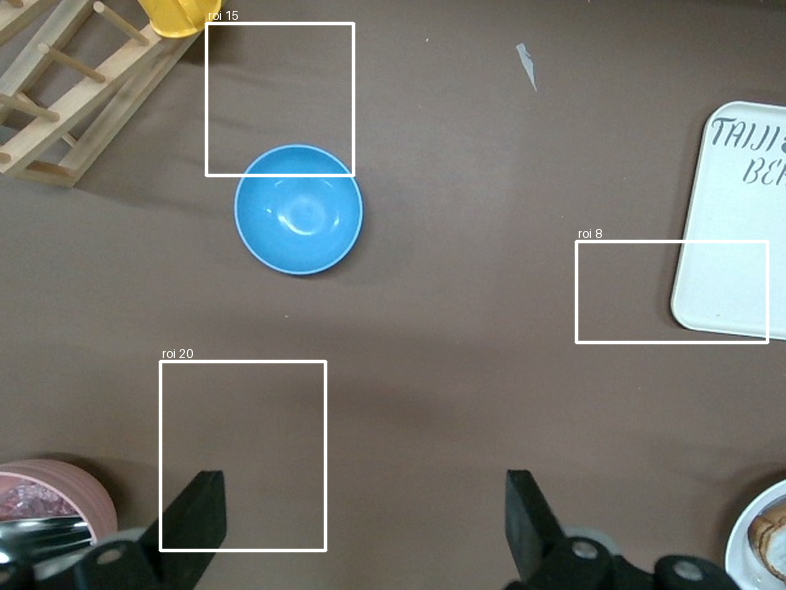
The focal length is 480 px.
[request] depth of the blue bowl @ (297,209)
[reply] It's about 53.8 cm away.
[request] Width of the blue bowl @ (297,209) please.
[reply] It's about 13.6 cm across.
